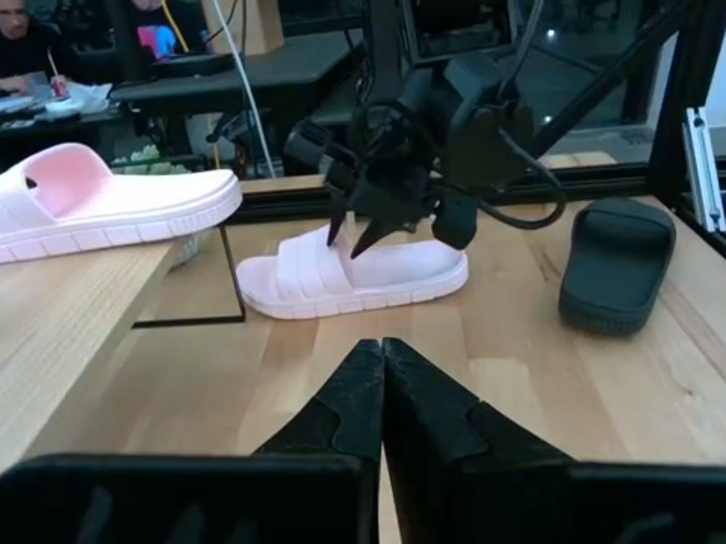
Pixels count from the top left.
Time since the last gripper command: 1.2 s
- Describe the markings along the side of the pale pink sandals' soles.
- The sides of the soles have evenly spaced vertical grooves.
- Pick the nearer of the surface at 139,473 and the surface at 324,117.
- the surface at 139,473
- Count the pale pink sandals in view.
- Two sandals
- In this picture, how far from the camera is the slide at 422,271, in centimetres?
- 50.6 cm
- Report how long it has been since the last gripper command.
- It has been 1.2 s since the last gripper command.
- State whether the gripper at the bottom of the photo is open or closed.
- The gripper is closed, with its finger tips together.
- Compute the depth of the surface at 333,280 in camera coordinates. Answer in centimetres.
- 48.8 cm
